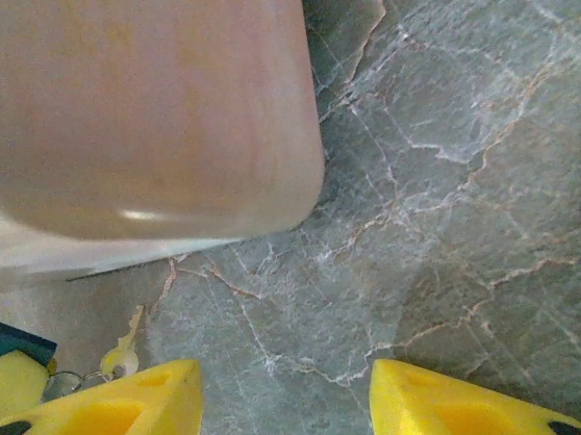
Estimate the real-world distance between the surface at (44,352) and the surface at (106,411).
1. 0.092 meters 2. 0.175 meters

1

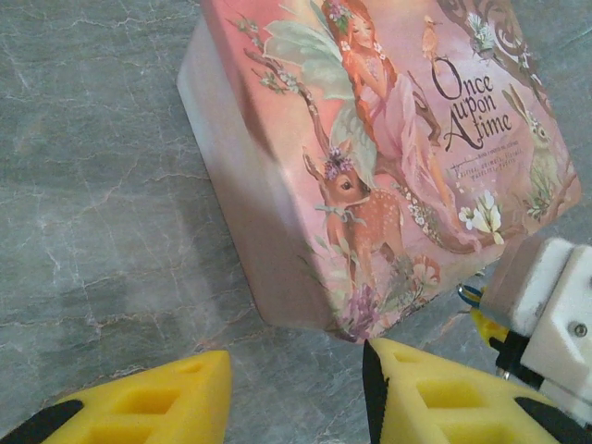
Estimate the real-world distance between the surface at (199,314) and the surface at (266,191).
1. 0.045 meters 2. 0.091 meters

2

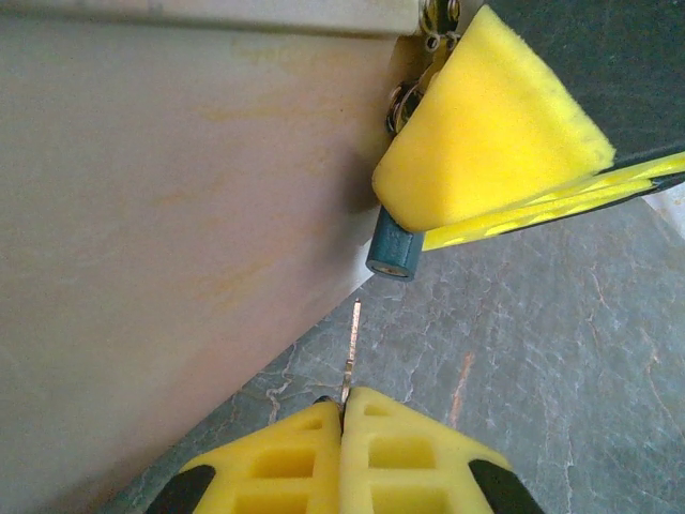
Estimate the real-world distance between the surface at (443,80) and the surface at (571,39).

0.022 meters

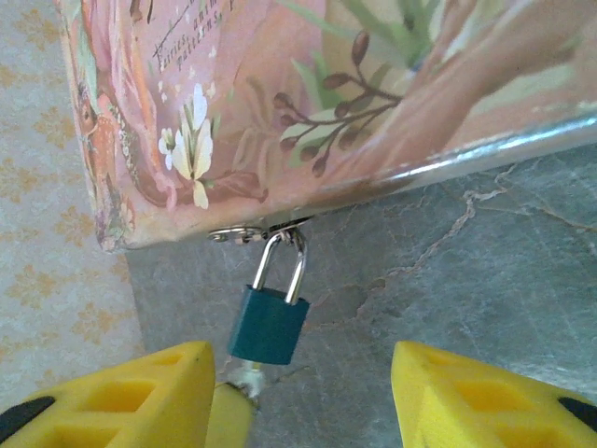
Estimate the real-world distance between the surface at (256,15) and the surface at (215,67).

0.018 meters

